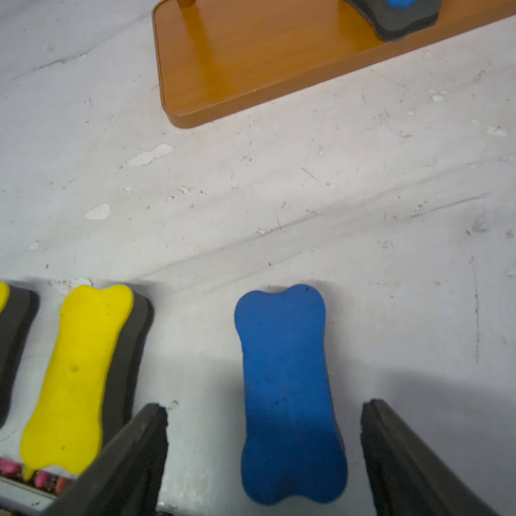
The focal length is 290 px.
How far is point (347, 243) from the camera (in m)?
0.15
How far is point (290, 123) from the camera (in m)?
0.18
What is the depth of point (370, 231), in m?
0.15
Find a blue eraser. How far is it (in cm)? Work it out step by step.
Position in the image: (293, 459)
Edge pixels: (245, 396), (329, 393)
Apparent span = √((329 − 245)² + (396 − 393)²) = 84 px
Actual span ≈ 3.1 cm
Depth = focal length × actual span ÷ apparent span = 290 × 3.1 ÷ 84 = 10.7 cm
